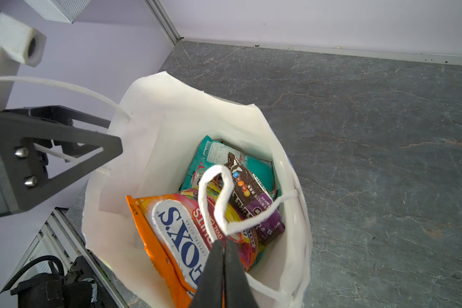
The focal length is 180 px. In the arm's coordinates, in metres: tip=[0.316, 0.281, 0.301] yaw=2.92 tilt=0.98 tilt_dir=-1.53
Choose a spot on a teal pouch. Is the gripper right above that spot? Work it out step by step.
Teal pouch: at (213, 153)
Where the gripper would land: (276, 248)
Offset right in the picture ≈ -0.068 m
Offset up in the picture ≈ 0.126 m
Picture right, in the arm's axes = (cos(yaw), sin(yaw)) = (cos(2.92), sin(2.92)) = (-0.976, 0.220)
Picture up, in the arm's axes = (-sin(yaw), cos(yaw)) = (-0.220, -0.976)
Move = offset right * picture right + offset up * picture up = -0.068 * (-0.976, 0.220) + 0.126 * (-0.220, -0.976) = (0.039, -0.138) m
Goal = tip + move = (0.316, 0.281) + (0.039, -0.138) = (0.355, 0.143) m
Length of the move = sqrt(0.039^2 + (-0.138)^2) = 0.143 m
Lined up (within 0.02 m)? 0.143 >= 0.02, so no
